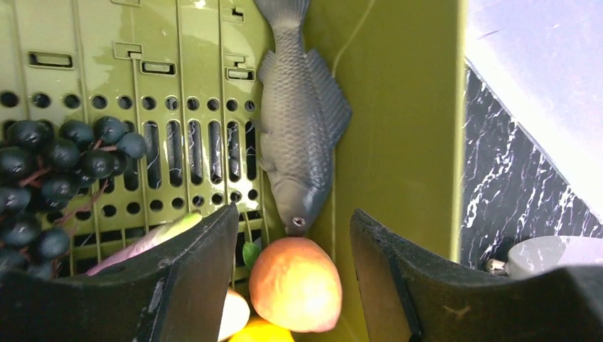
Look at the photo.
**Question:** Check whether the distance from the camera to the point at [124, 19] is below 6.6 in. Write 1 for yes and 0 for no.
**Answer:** 0

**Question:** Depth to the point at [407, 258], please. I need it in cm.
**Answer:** 8.3 cm

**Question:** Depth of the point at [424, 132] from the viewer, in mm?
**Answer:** 185 mm

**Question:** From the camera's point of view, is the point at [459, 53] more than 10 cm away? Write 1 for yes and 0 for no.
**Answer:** 1

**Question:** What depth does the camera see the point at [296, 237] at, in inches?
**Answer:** 10.2 in

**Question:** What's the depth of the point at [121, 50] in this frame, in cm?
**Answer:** 21.2 cm

